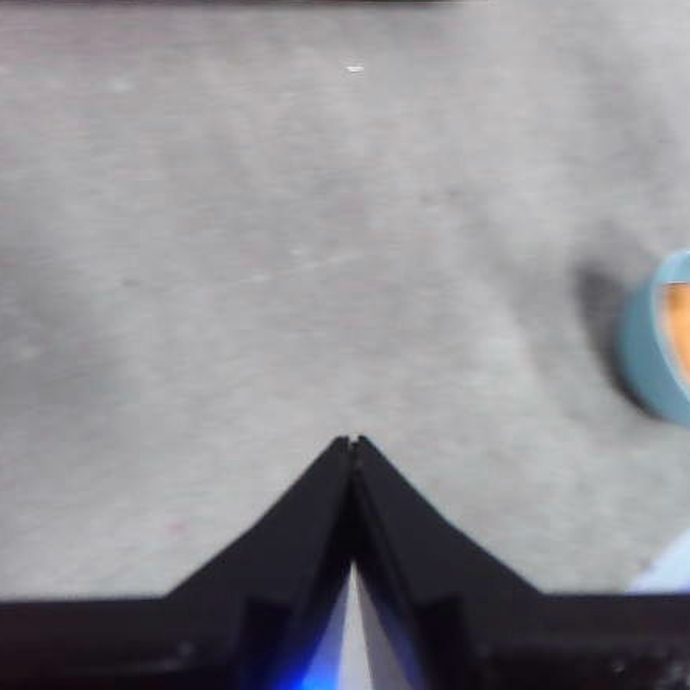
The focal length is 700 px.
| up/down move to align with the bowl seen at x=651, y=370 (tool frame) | 4 in down |
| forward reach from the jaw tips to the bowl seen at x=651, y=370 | 11 in |
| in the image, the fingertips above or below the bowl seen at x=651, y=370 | Below |
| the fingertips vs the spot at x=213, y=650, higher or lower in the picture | Higher |
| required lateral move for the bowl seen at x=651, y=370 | Right |
